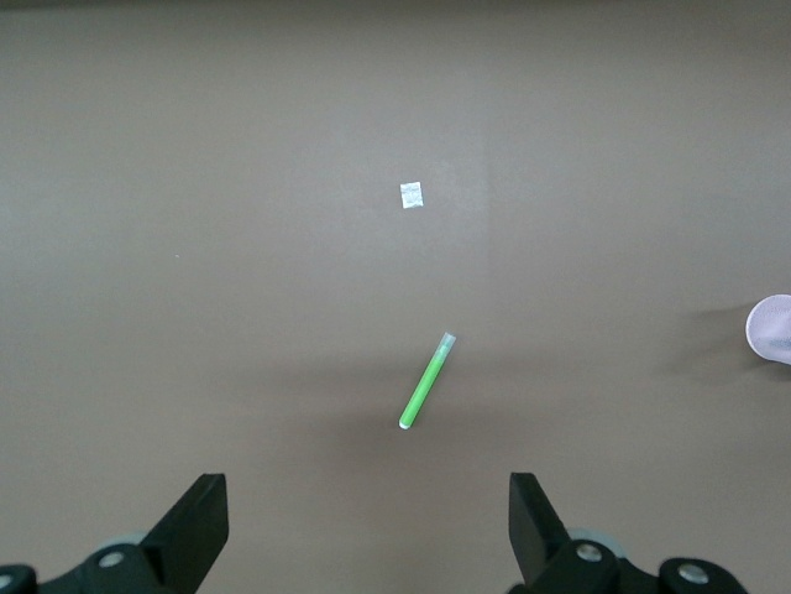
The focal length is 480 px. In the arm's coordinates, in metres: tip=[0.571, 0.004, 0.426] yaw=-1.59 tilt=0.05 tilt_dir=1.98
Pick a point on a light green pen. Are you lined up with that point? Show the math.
Light green pen: pixel (413, 407)
Spot straight below the gripper: (408, 314)
Gap right in the picture ≈ 0.005 m
Gap up in the picture ≈ -0.115 m
Picture right, in the arm's axes = (cos(yaw), sin(yaw)) = (cos(-1.59), sin(-1.59)) = (-0.019, -1.000)
Picture up, in the arm's axes = (-sin(yaw), cos(yaw)) = (1.000, -0.019)
Move = gap right · picture right + gap up · picture up = 0.005 · (-0.019, -1.000) + (-0.115) · (1.000, -0.019) = (-0.115, -0.003) m
New position = tip + move = (0.571, 0.004) + (-0.115, -0.003) = (0.456, 0.001) m
Distance to move = √((-0.115)² + (-0.003)²) = 0.115 m
Lined up (within 0.02 m)? 0.115 ≥ 0.02, so no
